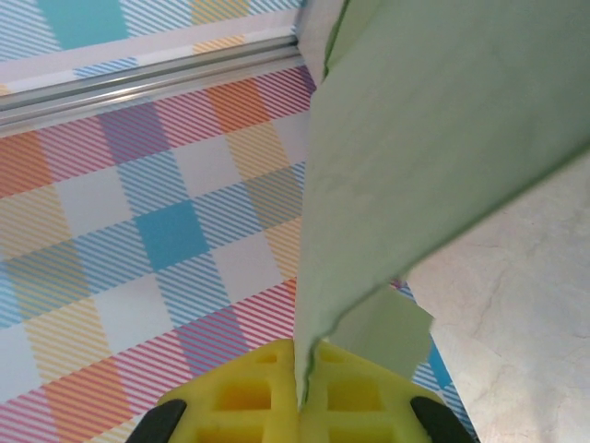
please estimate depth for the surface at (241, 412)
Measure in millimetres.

Estimated at 60 millimetres.

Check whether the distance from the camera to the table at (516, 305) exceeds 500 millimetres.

Nope.

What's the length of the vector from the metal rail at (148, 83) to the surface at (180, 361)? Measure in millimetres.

Around 426 millimetres.

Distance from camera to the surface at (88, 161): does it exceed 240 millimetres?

Yep.

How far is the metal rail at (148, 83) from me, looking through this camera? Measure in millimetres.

Estimated at 570 millimetres.

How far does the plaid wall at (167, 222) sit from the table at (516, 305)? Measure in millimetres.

465 millimetres or so.

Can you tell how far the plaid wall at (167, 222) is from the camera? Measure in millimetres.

Depth: 550 millimetres.

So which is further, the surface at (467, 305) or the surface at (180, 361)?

The surface at (180, 361) is the farther one.

